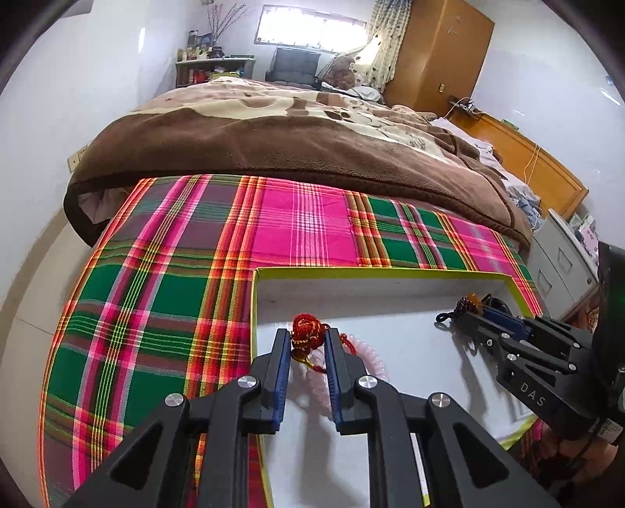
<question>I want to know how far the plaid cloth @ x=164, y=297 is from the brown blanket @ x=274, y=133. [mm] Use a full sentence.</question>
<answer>Measured in 3D, the distance from the plaid cloth @ x=164, y=297 to the brown blanket @ x=274, y=133 is 538 millimeters.</answer>
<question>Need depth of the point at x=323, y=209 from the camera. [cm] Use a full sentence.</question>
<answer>The point at x=323, y=209 appears at a camera distance of 25.3 centimeters.</answer>
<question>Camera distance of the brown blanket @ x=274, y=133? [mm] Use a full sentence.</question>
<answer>Measured from the camera, the brown blanket @ x=274, y=133 is 534 millimeters away.</answer>
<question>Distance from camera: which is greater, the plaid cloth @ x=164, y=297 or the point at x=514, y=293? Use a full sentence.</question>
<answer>Comparing how far the plaid cloth @ x=164, y=297 and the point at x=514, y=293 are from the camera, the farther is the point at x=514, y=293.</answer>
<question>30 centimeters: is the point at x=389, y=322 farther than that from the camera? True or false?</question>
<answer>False.</answer>
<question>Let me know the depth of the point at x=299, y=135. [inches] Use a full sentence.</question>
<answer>The z-distance from the camera to the point at x=299, y=135 is 22.0 inches.</answer>
